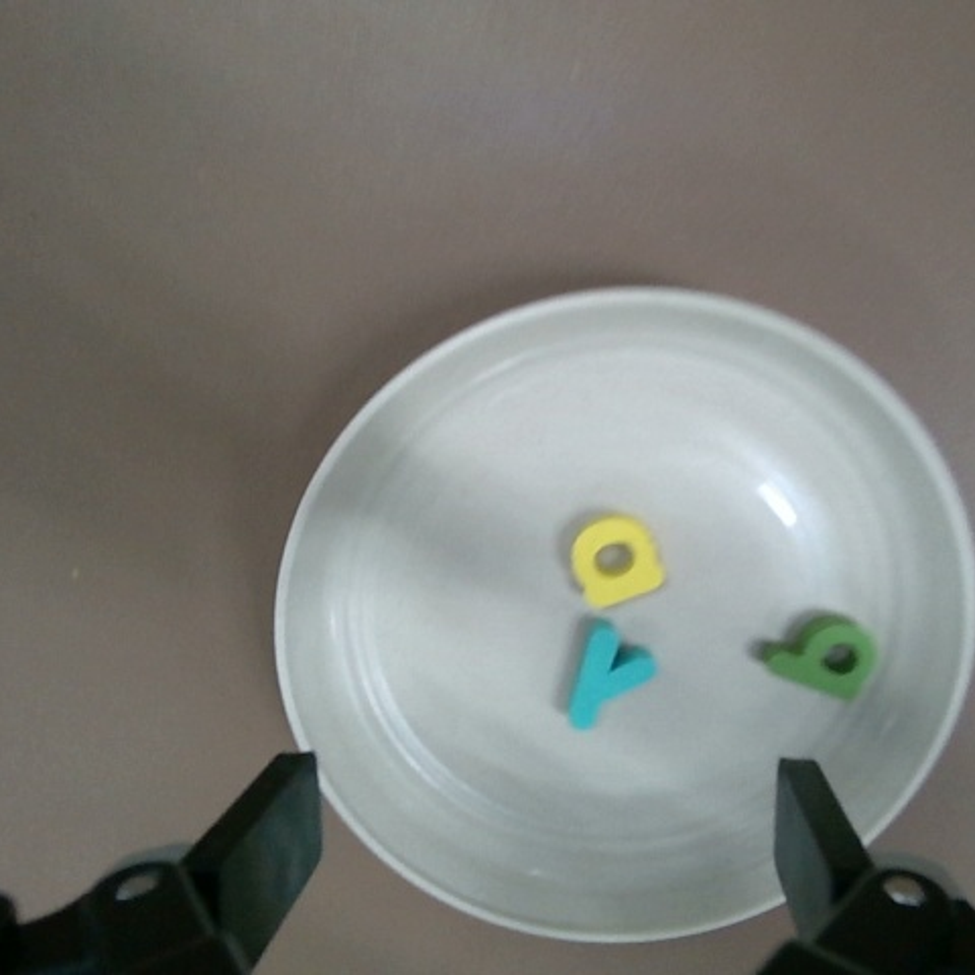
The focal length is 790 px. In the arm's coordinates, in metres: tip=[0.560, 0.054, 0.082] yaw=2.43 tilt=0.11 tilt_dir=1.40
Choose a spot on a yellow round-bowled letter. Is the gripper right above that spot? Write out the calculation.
Yellow round-bowled letter: at (620, 559)
Going straight down, the gripper lands at: (553, 632)
Error right in the image ≈ 0.021 m
Error up in the image ≈ 0.023 m
Image right, in the arm's axes = (cos(yaw), sin(yaw)) = (cos(2.43), sin(2.43)) = (-0.757, 0.653)
Image up, in the arm's axes = (-sin(yaw), cos(yaw)) = (-0.653, -0.757)
Move = error right × image right + error up × image up = 0.021 × (-0.757, 0.653) + 0.023 × (-0.653, -0.757) = (-0.031, -0.004) m
Goal = tip + move = (0.560, 0.054) + (-0.031, -0.004) = (0.529, 0.050) m
Length of the move = √((-0.031)² + (-0.004)²) = 0.031 m
Lined up (within 0.02 m)? 0.031 ≥ 0.02, so no
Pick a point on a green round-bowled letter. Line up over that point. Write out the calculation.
Green round-bowled letter: at (823, 657)
Going straight down, the gripper lands at: (553, 632)
Error right in the image ≈ 0.084 m
Error up in the image ≈ -0.010 m
Image right, in the arm's axes = (cos(yaw), sin(yaw)) = (cos(2.43), sin(2.43)) = (-0.757, 0.653)
Image up, in the arm's axes = (-sin(yaw), cos(yaw)) = (-0.653, -0.757)
Move = error right × image right + error up × image up = 0.084 × (-0.757, 0.653) + (-0.010) × (-0.653, -0.757) = (-0.057, 0.062) m
Goal = tip + move = (0.560, 0.054) + (-0.057, 0.062) = (0.503, 0.116) m
Length of the move = √((-0.057)² + 0.062²) = 0.084 m
Lined up before moving (within 0.02 m)? 0.084 ≥ 0.02, so no
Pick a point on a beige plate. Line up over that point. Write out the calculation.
Beige plate: at (439, 407)
Going straight down, the gripper lands at: (553, 632)
Error right in the image ≈ -0.028 m
Error up in the image ≈ 0.071 m
Image right, in the arm's axes = (cos(yaw), sin(yaw)) = (cos(2.43), sin(2.43)) = (-0.757, 0.653)
Image up, in the arm's axes = (-sin(yaw), cos(yaw)) = (-0.653, -0.757)
Move = error right × image right + error up × image up = -0.028 × (-0.757, 0.653) + 0.071 × (-0.653, -0.757) = (-0.025, -0.072) m
Goal = tip + move = (0.560, 0.054) + (-0.025, -0.072) = (0.535, -0.018) m
Length of the move = √((-0.025)² + (-0.072)²) = 0.076 m
Lined up before moving (within 0.02 m)? 0.076 ≥ 0.02, so no
